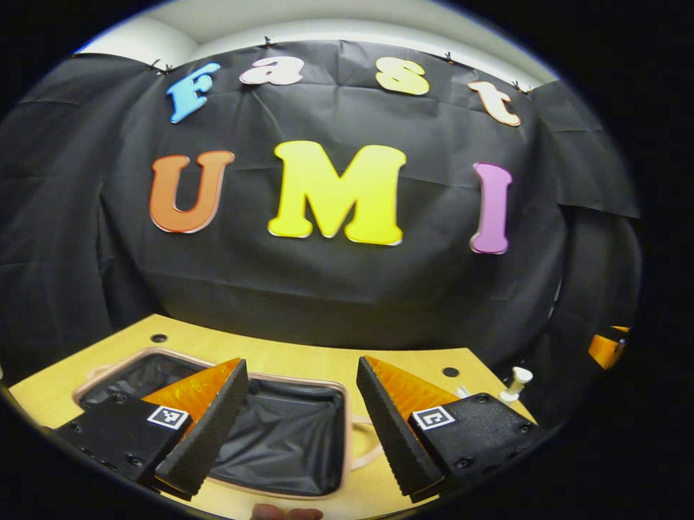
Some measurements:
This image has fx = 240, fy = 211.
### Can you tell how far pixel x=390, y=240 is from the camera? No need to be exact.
Close to 0.58 meters.

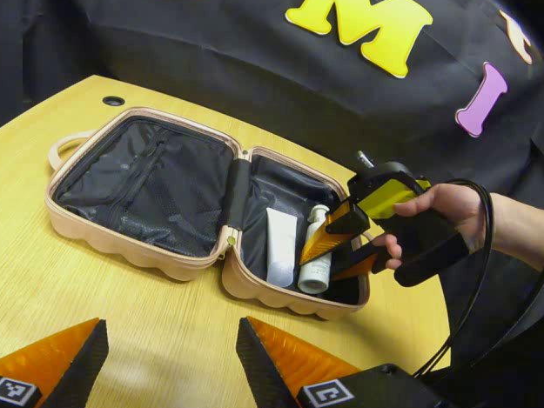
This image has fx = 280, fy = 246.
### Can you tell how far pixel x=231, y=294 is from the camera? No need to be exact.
Close to 0.29 meters.

